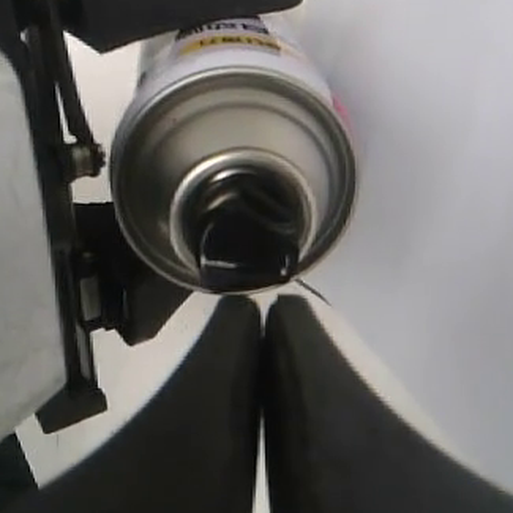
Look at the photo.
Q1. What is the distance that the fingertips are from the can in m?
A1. 0.045m.

